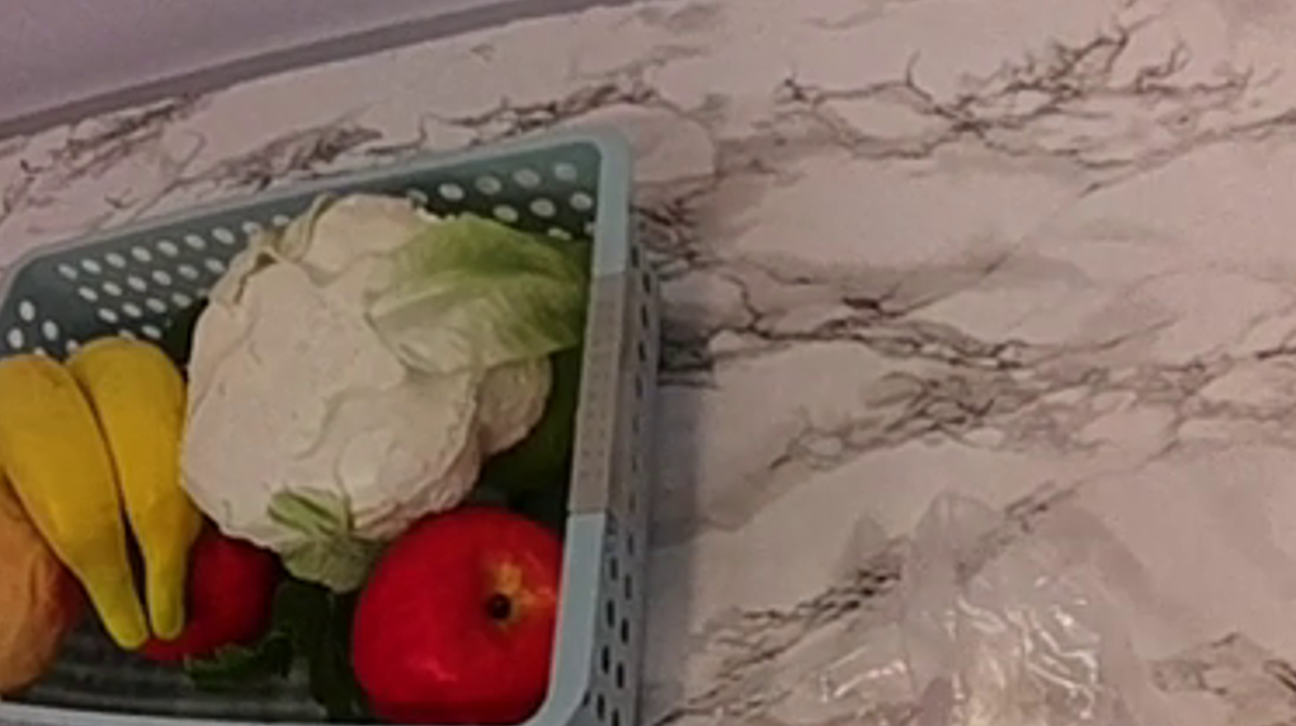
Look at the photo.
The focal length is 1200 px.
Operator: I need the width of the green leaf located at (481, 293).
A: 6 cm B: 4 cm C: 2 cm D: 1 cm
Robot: A
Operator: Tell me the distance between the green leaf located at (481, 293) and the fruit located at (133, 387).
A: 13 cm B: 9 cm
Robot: A
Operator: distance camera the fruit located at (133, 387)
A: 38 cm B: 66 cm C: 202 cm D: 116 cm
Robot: A
